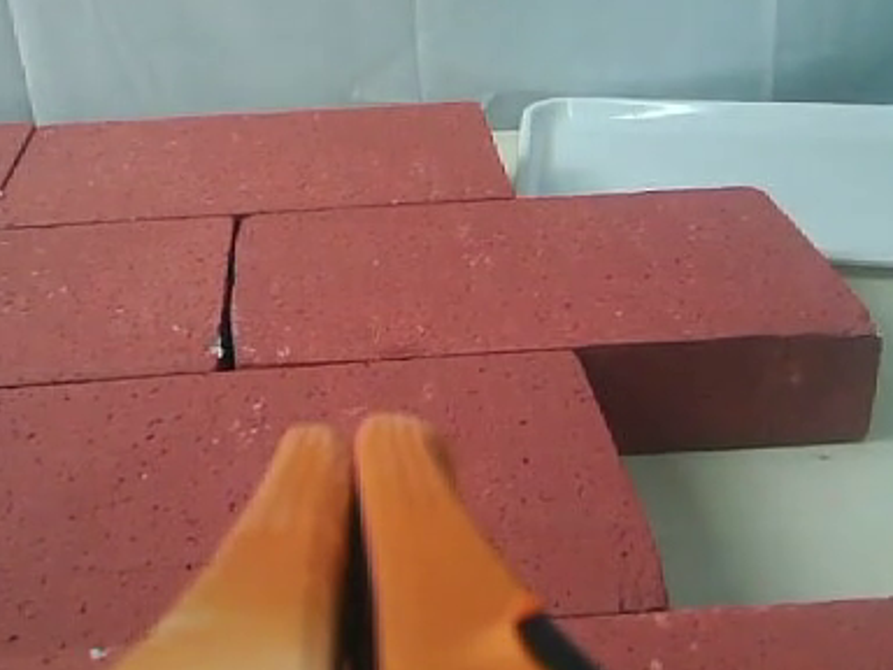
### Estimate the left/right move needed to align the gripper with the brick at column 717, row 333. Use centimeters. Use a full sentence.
The left/right gap between the gripper fingers and the brick at column 717, row 333 measures 13.2 centimeters right.

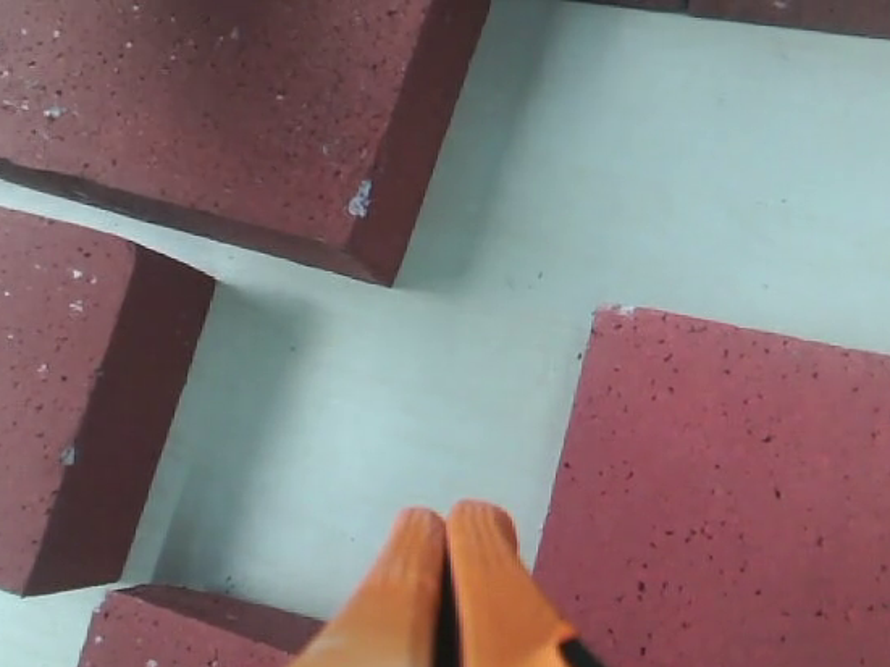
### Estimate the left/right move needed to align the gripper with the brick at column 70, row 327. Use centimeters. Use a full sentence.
The left/right gap between the gripper fingers and the brick at column 70, row 327 measures 12.6 centimeters left.

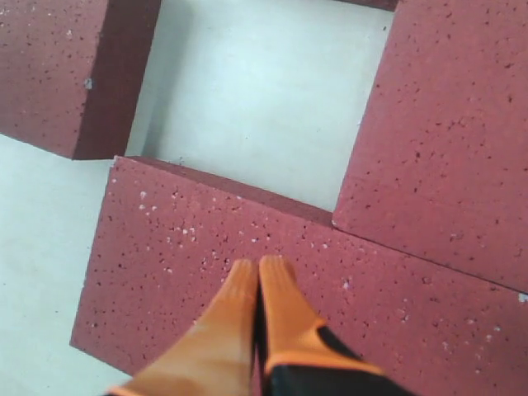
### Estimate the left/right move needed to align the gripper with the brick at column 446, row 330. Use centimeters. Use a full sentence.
The left/right gap between the gripper fingers and the brick at column 446, row 330 measures 8.3 centimeters right.

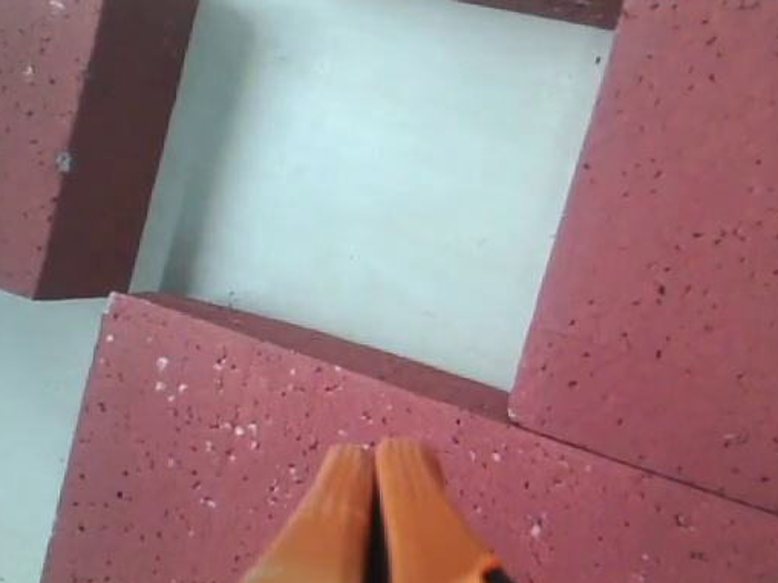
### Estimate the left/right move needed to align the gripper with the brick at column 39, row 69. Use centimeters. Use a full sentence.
The left/right gap between the gripper fingers and the brick at column 39, row 69 measures 10.7 centimeters left.

